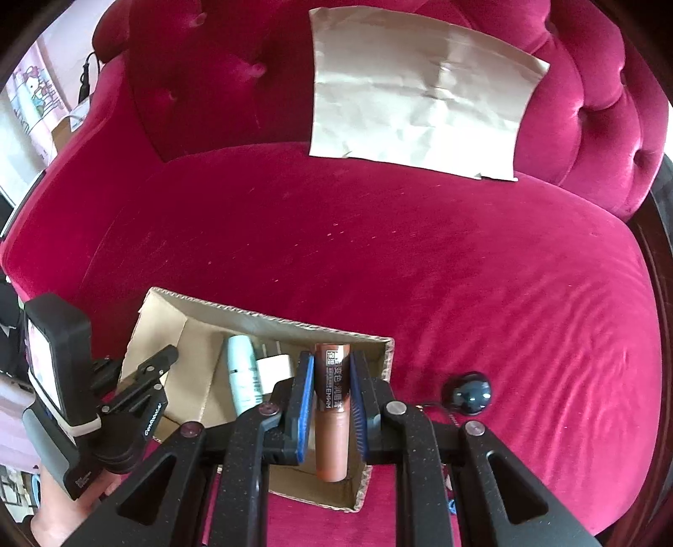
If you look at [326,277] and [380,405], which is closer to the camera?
[380,405]

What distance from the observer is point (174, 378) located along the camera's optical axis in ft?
0.71

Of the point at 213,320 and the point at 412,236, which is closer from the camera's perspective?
the point at 213,320

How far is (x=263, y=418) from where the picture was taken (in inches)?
2.74

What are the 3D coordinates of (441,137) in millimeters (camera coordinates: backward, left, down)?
(-289, -151, -214)

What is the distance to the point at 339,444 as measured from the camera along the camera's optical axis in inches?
4.30

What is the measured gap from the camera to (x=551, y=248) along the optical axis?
235mm

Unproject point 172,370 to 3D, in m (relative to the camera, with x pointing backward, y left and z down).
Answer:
(-0.219, 0.164, 0.081)

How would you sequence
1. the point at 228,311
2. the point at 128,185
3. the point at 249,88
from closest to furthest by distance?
the point at 228,311 < the point at 249,88 < the point at 128,185

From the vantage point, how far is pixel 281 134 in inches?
14.21

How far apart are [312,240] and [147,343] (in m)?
0.20

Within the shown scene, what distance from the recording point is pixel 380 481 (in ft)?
0.56

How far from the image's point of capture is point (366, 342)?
16.6 cm

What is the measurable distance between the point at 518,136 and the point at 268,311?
42.2 centimetres

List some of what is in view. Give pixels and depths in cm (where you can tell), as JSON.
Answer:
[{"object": "adapter", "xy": [276, 366], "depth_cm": 19.4}, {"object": "tufted backrest", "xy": [219, 76]}, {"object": "brown tube", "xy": [332, 412], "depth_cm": 10.9}, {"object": "box", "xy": [269, 320], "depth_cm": 16.8}, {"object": "bottle", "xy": [242, 379], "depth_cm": 19.2}]

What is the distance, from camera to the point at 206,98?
309 millimetres

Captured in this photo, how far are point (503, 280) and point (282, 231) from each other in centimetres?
24.8

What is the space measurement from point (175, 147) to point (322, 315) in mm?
479
